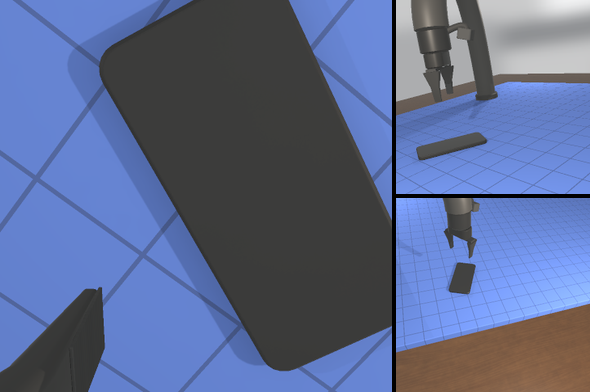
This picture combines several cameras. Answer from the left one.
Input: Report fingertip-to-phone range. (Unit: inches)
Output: Approximately 4.2 inches.
